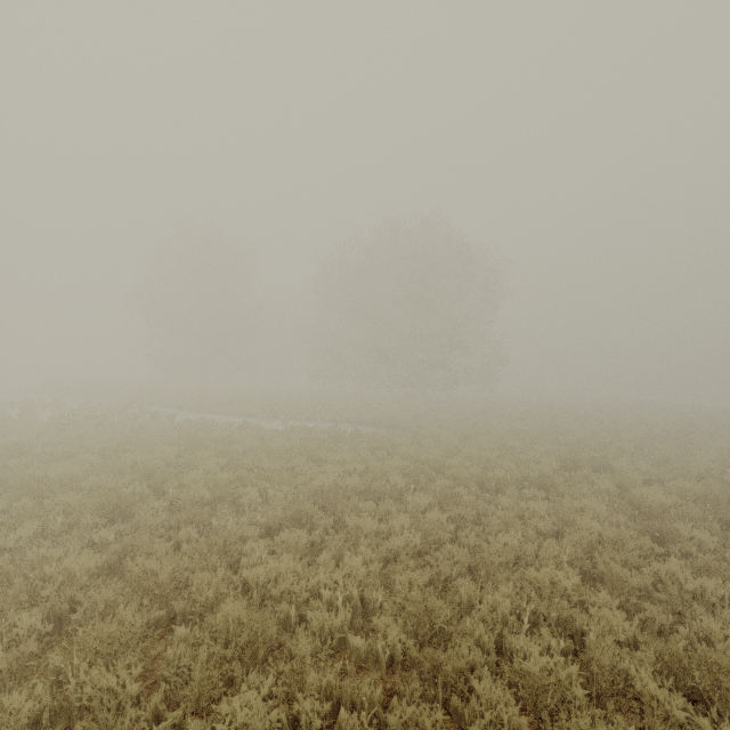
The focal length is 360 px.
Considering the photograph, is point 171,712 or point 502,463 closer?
point 171,712

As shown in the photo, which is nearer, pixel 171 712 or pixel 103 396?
pixel 171 712

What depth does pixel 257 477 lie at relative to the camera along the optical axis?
374 inches

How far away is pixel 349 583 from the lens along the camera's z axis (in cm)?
498

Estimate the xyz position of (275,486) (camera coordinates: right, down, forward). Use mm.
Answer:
(-2219, 3011, 9047)

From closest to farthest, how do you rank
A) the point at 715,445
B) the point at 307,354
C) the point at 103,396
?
the point at 715,445 → the point at 103,396 → the point at 307,354

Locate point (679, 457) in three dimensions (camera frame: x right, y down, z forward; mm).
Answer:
(11616, 3436, 13492)

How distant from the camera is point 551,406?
3384 centimetres

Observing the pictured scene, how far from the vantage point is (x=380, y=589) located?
4973mm

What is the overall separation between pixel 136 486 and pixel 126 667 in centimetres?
508

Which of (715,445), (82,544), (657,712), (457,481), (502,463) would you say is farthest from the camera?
(715,445)

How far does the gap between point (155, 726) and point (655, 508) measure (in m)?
9.76

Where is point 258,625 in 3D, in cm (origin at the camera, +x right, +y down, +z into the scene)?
(-113, 276, 387)

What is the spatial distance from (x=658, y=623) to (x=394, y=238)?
109 feet

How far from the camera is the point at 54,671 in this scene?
369 cm

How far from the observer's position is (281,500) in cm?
791

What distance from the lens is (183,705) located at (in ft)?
10.8

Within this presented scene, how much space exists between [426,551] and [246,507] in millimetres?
3750

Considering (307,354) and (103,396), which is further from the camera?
(307,354)
